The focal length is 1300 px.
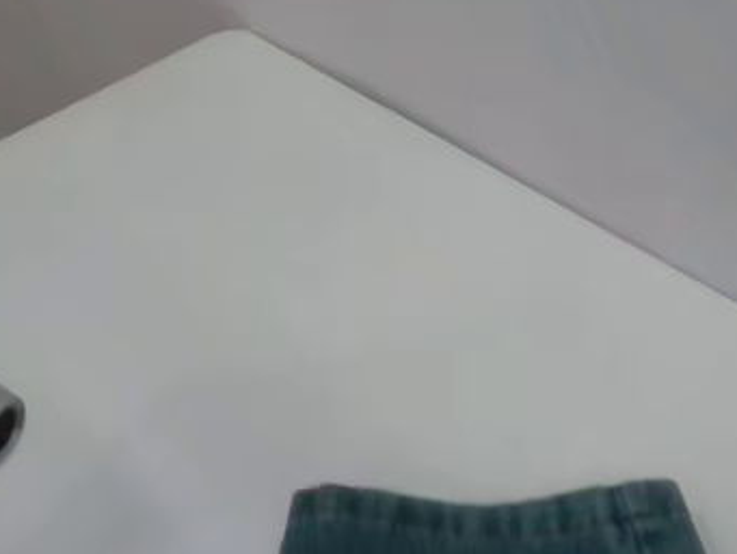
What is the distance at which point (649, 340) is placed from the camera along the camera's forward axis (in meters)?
0.64

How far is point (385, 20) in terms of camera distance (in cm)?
76.8

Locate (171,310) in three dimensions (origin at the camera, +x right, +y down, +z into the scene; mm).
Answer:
(-107, 18, 705)

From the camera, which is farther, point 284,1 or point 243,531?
point 284,1

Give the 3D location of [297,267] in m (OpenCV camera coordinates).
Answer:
(-0.039, -0.005, 0.717)

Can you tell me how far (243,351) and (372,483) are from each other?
113 millimetres

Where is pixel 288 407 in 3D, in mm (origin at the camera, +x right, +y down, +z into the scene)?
(-39, 64, 638)

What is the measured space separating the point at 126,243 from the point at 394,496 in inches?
10.16

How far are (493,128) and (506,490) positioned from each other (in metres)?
0.23

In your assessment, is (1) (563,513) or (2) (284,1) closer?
(1) (563,513)

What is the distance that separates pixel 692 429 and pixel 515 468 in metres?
0.08

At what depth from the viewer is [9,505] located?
2.022ft

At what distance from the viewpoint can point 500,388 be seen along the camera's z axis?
0.64 metres

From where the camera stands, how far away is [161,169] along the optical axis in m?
0.81

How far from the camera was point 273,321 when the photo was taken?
0.69 meters

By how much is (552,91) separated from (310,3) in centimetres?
20.6

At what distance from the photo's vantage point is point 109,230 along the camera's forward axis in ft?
2.52

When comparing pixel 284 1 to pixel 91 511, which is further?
pixel 284 1

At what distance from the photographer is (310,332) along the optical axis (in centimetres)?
67.7

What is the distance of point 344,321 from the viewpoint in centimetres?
68.0

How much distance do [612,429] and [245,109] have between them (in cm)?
35.6
